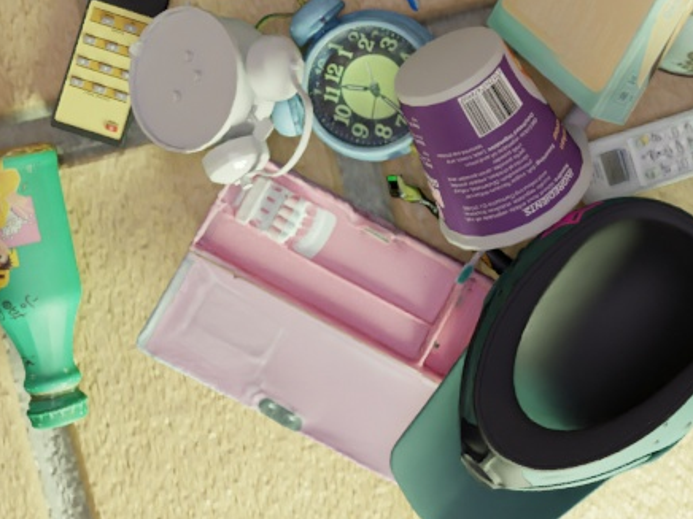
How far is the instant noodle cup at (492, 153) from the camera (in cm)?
103.8
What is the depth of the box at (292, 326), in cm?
111.5
